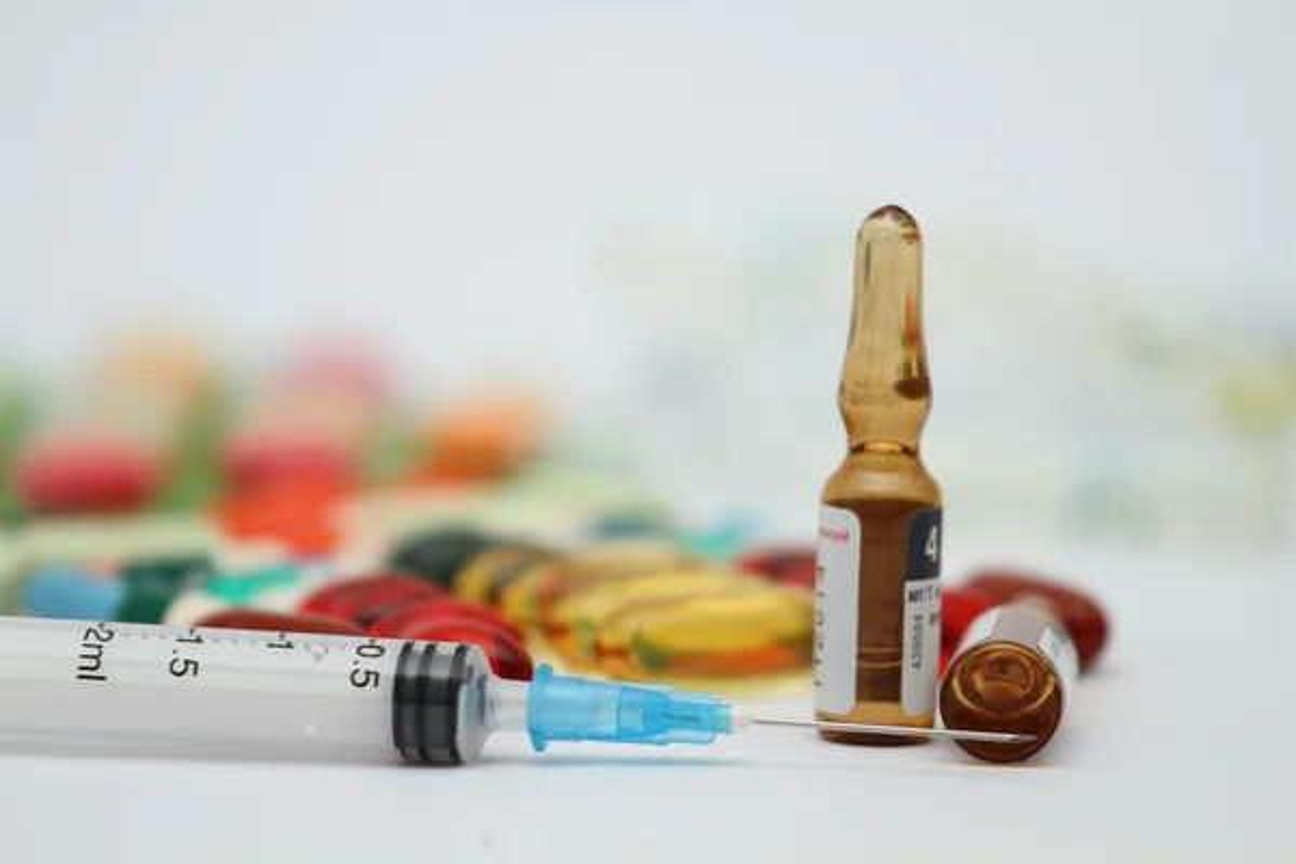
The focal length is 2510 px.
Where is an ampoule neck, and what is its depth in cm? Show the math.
Position in the image: (886, 338)
Opposite edges: (882, 450), (891, 206)
Size in the image = √((891 - 882)² + (450 - 206)²) = 244 px
Physical size ≈ 2.3 cm
Depth = focal length × physical size / size in the image = 2510 × 2.3 / 244 = 23.7 cm
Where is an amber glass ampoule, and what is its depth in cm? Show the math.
Position in the image: (880, 508)
Opposite edges: (871, 741), (888, 206)
Size in the image = √((888 - 871)² + (741 - 206)²) = 535 px
Physical size ≈ 4.9 cm
Depth = focal length × physical size / size in the image = 2510 × 4.9 / 535 = 23.0 cm
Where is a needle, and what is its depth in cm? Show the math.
Position in the image: (895, 731)
Opposite edges: (752, 720), (1033, 739)
Size in the image = √((1033 - 752)² + (739 - 720)²) = 282 px
Physical size ≈ 2.6 cm
Depth = focal length × physical size / size in the image = 2510 × 2.6 / 282 = 23.1 cm
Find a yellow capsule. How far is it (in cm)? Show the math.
Position in the image: (709, 636)
Opposite edges: (595, 649), (813, 625)
Size in the image = √((813 - 595)² + (649 - 625)²) = 219 px
Physical size ≈ 2.2 cm
Depth = focal length × physical size / size in the image = 2510 × 2.2 / 219 = 25.2 cm
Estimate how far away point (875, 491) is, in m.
0.231
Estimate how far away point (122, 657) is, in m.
0.227
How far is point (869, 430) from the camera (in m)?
0.233
